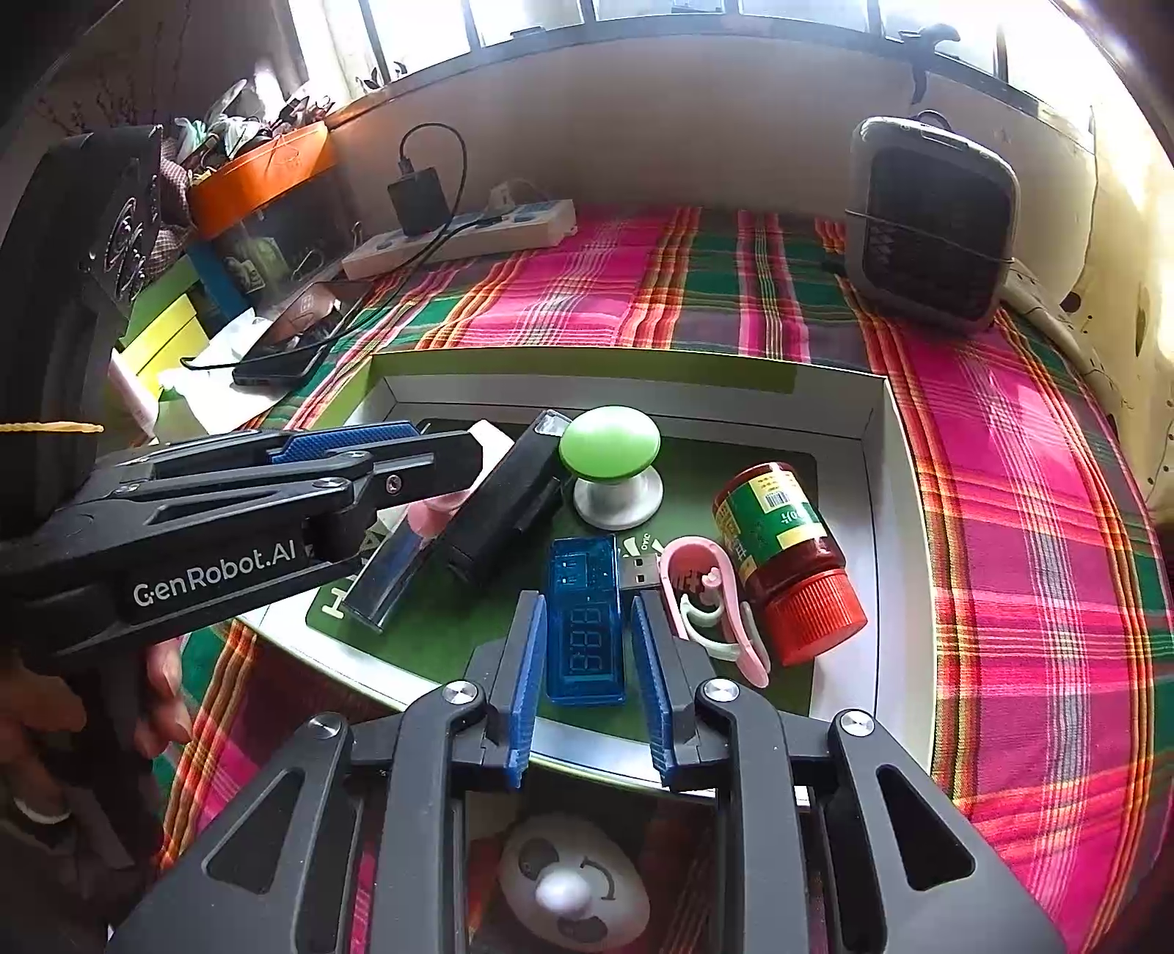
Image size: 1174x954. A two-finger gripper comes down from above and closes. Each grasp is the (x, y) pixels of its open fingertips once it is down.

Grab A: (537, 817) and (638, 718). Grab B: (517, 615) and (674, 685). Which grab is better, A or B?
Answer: A

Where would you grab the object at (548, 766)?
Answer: [[599, 823], [624, 738]]

